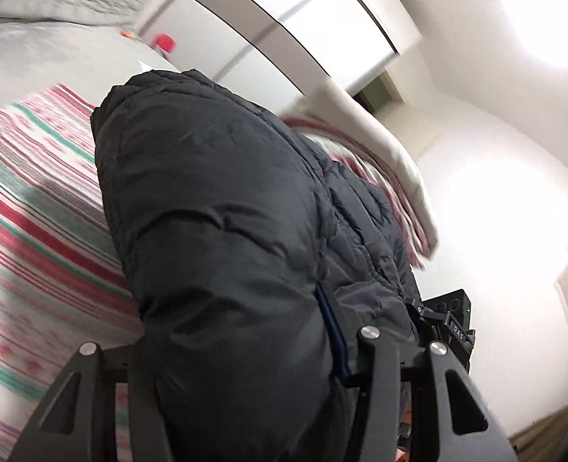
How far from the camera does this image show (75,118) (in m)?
0.279

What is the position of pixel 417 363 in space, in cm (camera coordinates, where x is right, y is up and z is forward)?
(5.0, -4.8, 6.9)

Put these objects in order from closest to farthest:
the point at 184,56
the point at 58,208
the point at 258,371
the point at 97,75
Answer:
the point at 258,371 < the point at 58,208 < the point at 97,75 < the point at 184,56

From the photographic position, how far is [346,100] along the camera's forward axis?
24.91 inches

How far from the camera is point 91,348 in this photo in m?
0.060

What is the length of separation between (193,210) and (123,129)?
0.244 ft

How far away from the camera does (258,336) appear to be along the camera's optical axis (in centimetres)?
7.0

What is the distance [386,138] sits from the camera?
678mm

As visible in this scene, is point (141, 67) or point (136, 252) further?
point (141, 67)

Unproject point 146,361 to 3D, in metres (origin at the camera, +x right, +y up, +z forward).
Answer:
(-0.046, -0.045, 0.065)

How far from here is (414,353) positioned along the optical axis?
7.4 centimetres

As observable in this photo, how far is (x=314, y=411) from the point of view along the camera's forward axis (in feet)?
0.226

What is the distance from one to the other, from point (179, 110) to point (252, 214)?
0.068m

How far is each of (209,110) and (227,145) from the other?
0.028m

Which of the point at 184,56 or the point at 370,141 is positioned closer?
the point at 370,141

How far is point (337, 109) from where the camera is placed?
2.127ft

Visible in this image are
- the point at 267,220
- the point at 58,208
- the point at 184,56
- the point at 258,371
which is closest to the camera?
the point at 258,371

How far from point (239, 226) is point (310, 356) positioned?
53 millimetres

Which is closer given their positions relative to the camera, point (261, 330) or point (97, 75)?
point (261, 330)

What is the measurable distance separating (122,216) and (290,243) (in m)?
0.074

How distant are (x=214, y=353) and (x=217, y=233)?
0.040 m

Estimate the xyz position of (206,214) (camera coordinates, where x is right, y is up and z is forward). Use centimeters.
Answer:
(-2.7, 0.6, 8.3)

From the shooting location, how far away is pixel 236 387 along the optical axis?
60 mm
